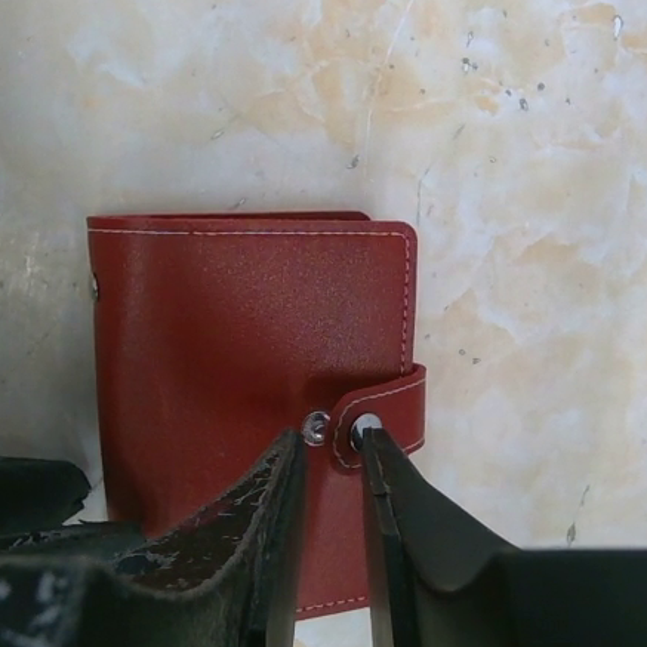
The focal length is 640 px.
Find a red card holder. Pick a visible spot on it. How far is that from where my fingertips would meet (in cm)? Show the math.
Where the fingertips would meet: pixel (335, 439), depth ≈ 14.9 cm
Red card holder: pixel (253, 305), depth ≈ 15.2 cm
Forward = object depth - fingertip depth = 15.2 - 14.9 = 0.3 cm
Right of the fingertips ≈ -2.0 cm
Down from the fingertips ≈ -3.1 cm
Straight-line distance = √(forward² + right² + down²) = √(0.3² + (-2.0)² + (-3.1)²) = 3.7 cm
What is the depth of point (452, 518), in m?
0.091
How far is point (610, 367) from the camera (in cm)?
21.2
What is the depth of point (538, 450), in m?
0.209
